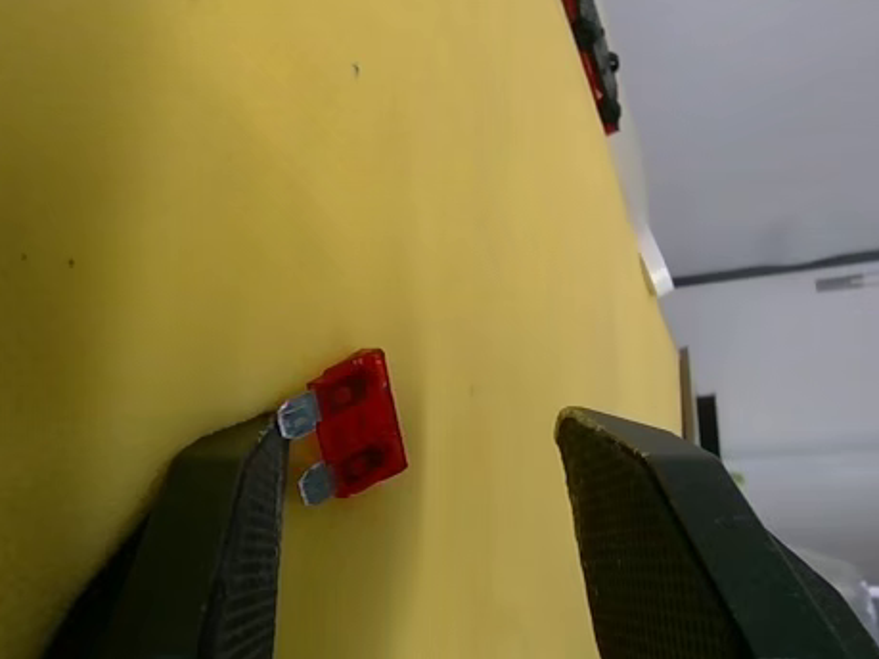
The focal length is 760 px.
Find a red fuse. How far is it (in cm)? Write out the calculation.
Pixel: (347, 405)
Endpoints: (325, 372), (363, 489)
Size in pixels = √((363 − 325)² + (489 − 372)²) = 123 px
True size ≈ 1.6 cm
Distance from the camera = focal length × true size / size in pixels = 760 × 1.6 / 123 = 9.9 cm
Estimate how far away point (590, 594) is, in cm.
9.5
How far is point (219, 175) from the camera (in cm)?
9.3
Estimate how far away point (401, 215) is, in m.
0.139
